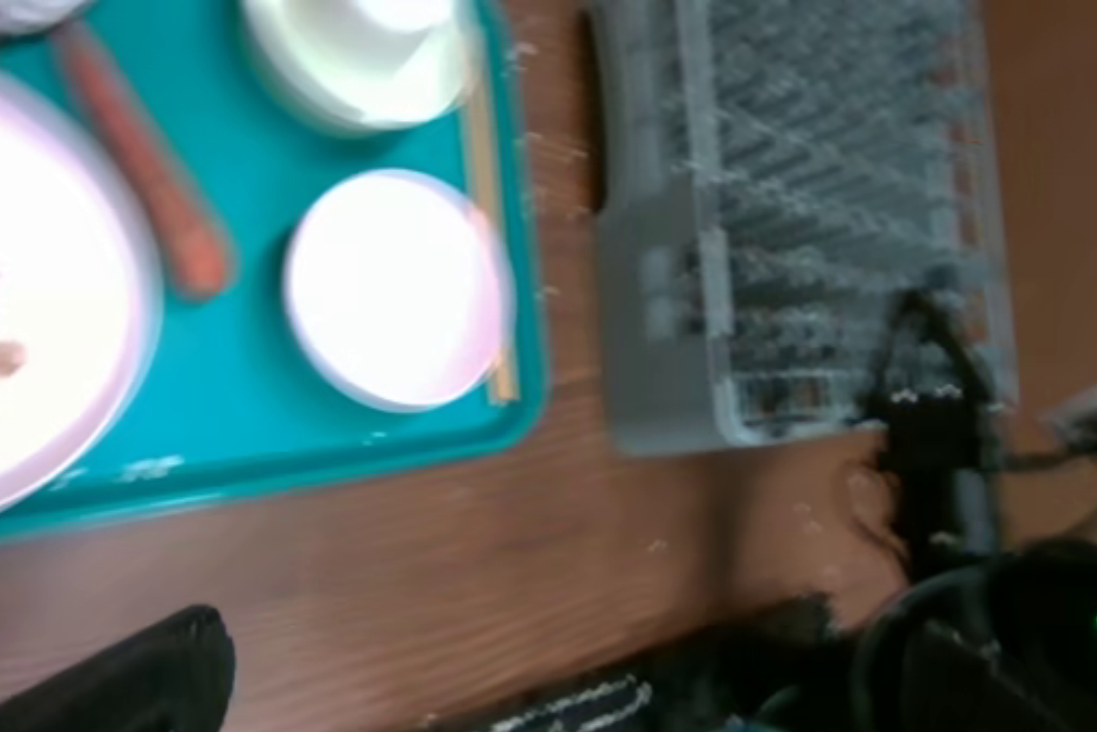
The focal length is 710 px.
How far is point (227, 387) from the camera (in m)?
0.34
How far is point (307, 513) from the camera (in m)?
0.36
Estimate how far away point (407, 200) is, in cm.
37.6
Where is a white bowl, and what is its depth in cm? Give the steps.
Position in the image: (400, 283)
Edges: (398, 170), (398, 411)
Size in the image = 411 - 170 = 241 px
Real size ≈ 12.3 cm
Distance = focal length * real size / size in the image = 710 * 12.3 / 241 = 36.2 cm
